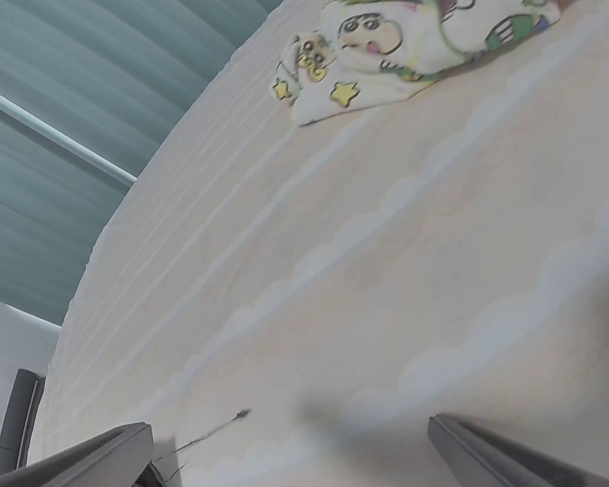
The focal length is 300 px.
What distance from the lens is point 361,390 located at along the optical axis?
0.352ft

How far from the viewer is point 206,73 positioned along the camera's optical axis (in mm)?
1279

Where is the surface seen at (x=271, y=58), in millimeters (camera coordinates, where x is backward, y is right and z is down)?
(-503, -55, -334)

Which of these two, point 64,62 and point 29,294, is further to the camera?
point 29,294

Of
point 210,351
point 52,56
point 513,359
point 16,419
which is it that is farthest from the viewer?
point 16,419

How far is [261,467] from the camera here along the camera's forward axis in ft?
0.380

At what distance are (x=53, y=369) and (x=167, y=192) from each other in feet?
2.442

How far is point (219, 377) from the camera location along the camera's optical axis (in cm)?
16.6

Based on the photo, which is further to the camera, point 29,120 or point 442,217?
point 29,120

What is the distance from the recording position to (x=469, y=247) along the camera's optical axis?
0.107m

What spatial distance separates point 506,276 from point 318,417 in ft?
0.294

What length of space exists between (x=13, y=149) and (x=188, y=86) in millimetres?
1015

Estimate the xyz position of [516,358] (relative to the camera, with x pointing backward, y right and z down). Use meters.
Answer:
(-0.078, 0.066, 0.033)

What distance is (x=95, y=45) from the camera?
3.428ft

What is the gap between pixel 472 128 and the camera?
13.2 cm

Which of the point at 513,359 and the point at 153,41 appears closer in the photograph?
the point at 513,359

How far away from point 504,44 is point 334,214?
0.142 meters

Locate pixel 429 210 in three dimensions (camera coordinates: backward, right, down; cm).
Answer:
(-12.8, 5.4, -1.5)

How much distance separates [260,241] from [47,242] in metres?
2.094

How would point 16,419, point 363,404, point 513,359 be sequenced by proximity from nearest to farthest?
point 513,359 < point 363,404 < point 16,419

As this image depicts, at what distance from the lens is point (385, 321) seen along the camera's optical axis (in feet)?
0.382

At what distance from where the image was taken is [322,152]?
0.211 meters

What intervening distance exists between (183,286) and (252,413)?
16.3cm
